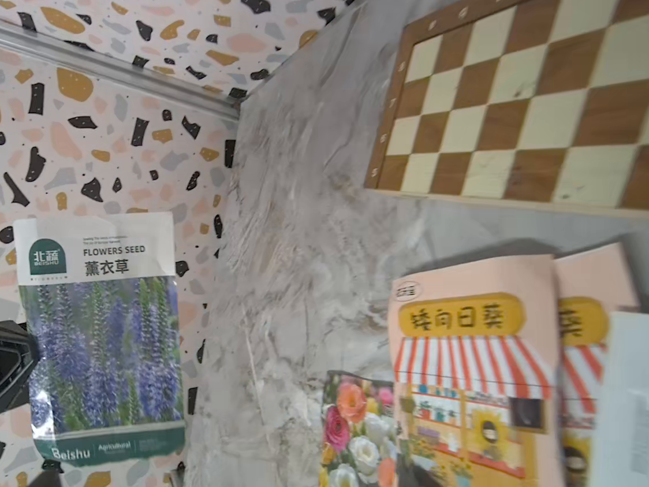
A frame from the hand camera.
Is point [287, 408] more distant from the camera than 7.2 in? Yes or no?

yes

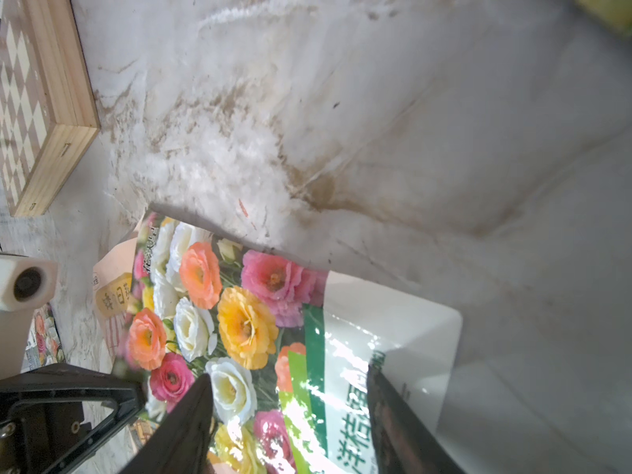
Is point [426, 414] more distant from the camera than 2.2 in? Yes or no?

yes

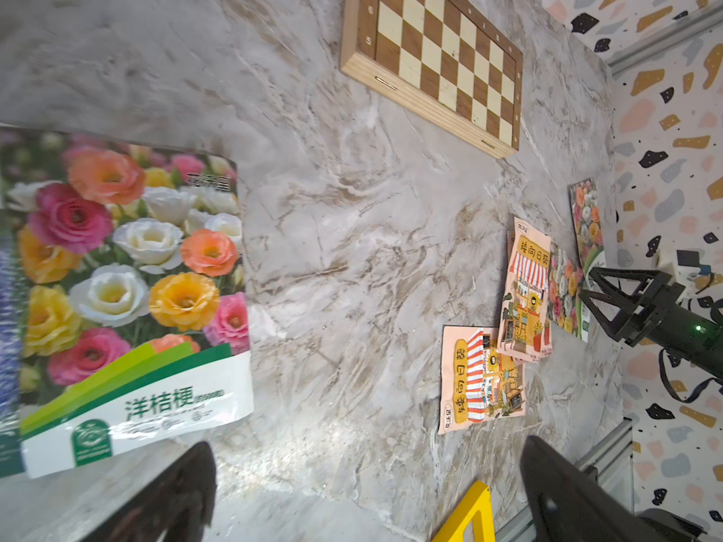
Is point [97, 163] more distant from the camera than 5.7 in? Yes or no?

yes

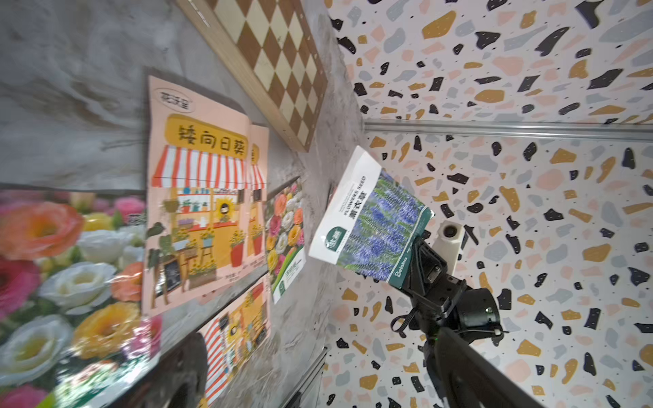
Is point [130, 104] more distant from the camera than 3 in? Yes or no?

yes

